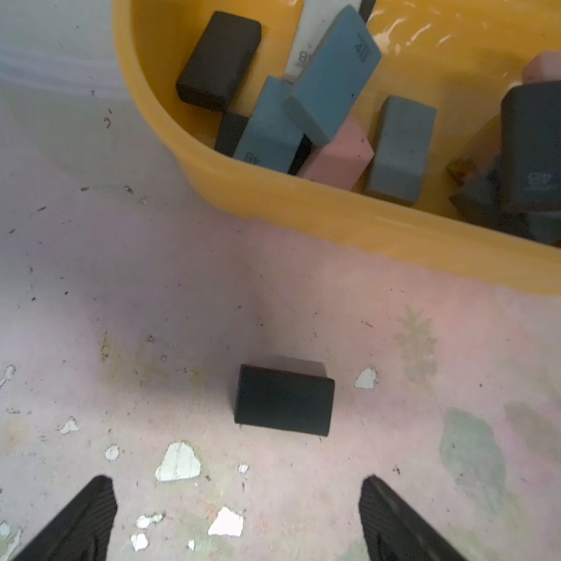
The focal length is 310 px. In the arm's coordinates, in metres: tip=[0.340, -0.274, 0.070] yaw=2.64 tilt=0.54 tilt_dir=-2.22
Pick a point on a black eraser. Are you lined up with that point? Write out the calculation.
Black eraser: pixel (282, 407)
Spot straight below the gripper: (231, 419)
Offset right in the image ≈ 0.024 m
Offset up in the image ≈ 0.004 m
Image right, in the arm's axes = (cos(yaw), sin(yaw)) = (cos(2.64), sin(2.64)) = (-0.877, 0.481)
Image up, in the arm's axes = (-sin(yaw), cos(yaw)) = (-0.481, -0.877)
Move = offset right × image right + offset up × image up = 0.024 × (-0.877, 0.481) + 0.004 × (-0.481, -0.877) = (-0.023, 0.008) m
Target = tip + move = (0.340, -0.274) + (-0.023, 0.008) = (0.317, -0.266) m
Length of the move = √((-0.023)² + 0.008²) = 0.024 m
Lined up (within 0.02 m)? 0.024 ≥ 0.02, so no
